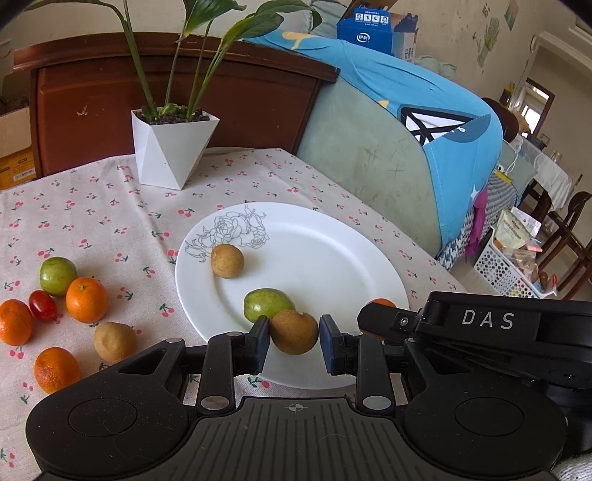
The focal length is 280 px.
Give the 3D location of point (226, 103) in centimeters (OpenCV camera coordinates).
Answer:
(-10.4, -22.5, 35.4)

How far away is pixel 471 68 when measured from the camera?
4.124 feet

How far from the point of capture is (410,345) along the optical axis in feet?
0.303

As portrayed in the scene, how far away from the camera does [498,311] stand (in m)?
0.075

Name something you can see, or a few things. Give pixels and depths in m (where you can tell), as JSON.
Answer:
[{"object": "green plum-ish fruit", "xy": [267, 303], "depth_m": 0.183}, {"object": "cherry-print tablecloth", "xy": [93, 207], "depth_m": 0.232}, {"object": "round brown rough-skinned fruit", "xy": [294, 331], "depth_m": 0.137}, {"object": "red cherry tomato", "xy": [43, 304]}]

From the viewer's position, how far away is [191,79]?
291 millimetres

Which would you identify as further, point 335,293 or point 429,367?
point 335,293

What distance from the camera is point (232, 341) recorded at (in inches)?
4.01

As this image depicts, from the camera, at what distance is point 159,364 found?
0.077 m

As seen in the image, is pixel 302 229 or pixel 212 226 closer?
pixel 212 226

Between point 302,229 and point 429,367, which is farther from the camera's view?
point 302,229

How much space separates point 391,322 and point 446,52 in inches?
64.46

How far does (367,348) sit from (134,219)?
0.803 feet

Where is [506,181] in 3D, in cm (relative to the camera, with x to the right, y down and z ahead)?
(124.0, -44.4, 125.4)

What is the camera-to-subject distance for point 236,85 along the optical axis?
1.110 feet

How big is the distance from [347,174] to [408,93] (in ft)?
0.589

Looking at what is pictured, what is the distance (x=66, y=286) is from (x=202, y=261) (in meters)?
0.113

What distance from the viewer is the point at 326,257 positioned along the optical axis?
27.4cm
